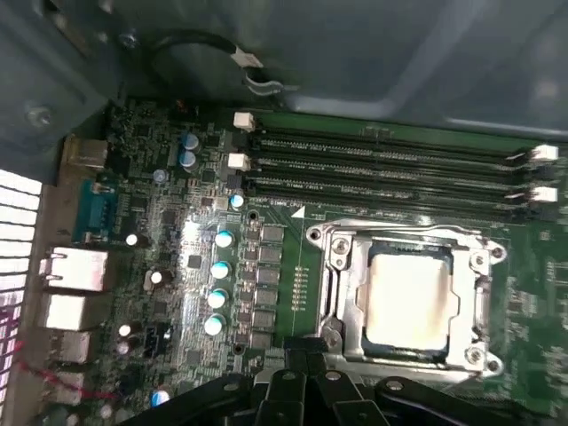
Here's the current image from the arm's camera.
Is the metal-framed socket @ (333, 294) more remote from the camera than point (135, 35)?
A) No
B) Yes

B

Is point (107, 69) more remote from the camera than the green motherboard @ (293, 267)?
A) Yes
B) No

B

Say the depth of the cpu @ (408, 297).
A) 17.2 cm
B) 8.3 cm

A

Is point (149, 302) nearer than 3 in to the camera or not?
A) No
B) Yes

A

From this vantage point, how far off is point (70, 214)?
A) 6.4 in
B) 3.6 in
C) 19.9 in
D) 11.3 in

A

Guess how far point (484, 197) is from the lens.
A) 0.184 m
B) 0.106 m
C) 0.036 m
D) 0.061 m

A

